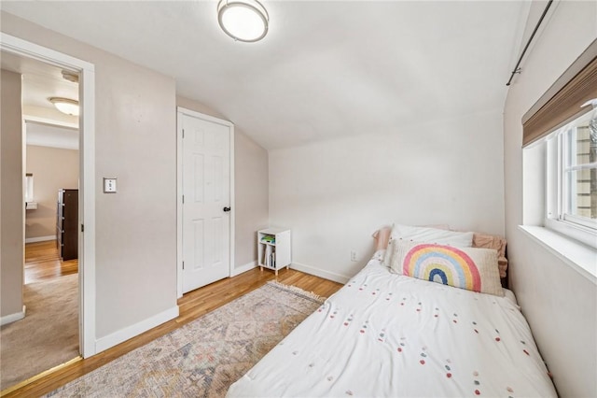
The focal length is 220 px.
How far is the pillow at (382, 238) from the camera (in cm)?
231.3
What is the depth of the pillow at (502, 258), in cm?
176.4
